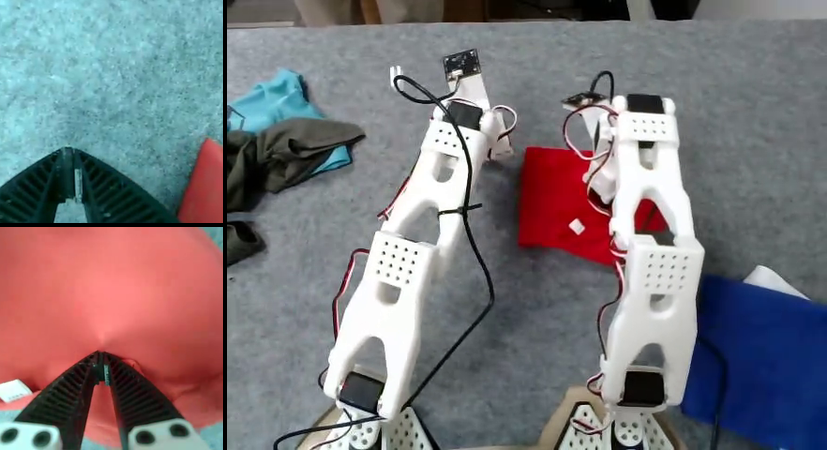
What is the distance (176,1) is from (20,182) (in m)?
0.084

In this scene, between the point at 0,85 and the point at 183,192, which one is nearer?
the point at 0,85

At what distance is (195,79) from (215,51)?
1.3 cm

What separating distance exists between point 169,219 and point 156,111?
0.163 ft

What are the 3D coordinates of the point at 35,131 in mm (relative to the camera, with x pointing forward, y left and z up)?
(123, 28, -7)

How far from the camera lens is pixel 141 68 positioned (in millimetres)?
128

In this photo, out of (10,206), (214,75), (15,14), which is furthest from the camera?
(214,75)

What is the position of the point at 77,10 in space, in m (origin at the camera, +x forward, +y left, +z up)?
(0.119, 0.012, 0.035)

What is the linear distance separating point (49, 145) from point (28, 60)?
0.032 meters

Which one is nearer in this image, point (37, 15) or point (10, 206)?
point (10, 206)

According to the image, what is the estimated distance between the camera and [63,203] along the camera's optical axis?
0.131m

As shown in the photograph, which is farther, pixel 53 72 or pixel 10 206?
pixel 53 72

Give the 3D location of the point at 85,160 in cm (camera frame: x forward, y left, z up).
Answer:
(11.4, 0.9, -1.6)

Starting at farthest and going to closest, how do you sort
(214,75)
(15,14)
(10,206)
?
(214,75) > (15,14) > (10,206)

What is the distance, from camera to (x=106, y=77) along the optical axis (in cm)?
12.6

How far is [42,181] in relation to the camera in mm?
107

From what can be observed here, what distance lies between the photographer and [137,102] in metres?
0.130

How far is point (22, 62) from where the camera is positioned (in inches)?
4.64

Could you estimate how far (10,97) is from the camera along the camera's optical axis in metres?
0.119

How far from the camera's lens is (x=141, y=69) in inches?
5.05

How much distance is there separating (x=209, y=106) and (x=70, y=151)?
0.058 meters

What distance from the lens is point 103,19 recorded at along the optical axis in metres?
0.122
